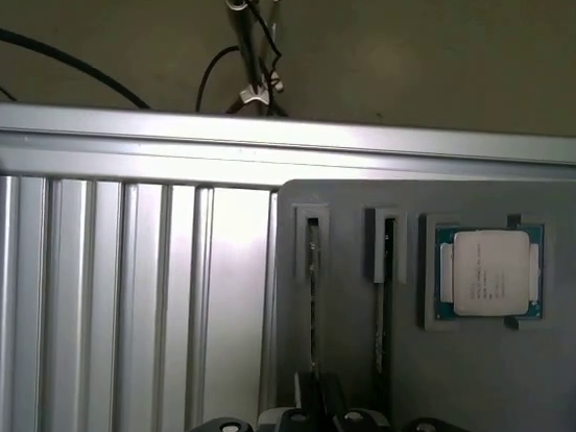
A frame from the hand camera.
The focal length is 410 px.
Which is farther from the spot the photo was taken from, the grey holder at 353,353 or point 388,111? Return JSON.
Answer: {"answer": "point 388,111"}
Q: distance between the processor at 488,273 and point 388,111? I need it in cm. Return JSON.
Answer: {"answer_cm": 95.9}
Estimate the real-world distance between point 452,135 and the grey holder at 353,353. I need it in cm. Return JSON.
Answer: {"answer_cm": 12.7}
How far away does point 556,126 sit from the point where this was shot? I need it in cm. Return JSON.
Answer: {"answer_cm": 110.4}
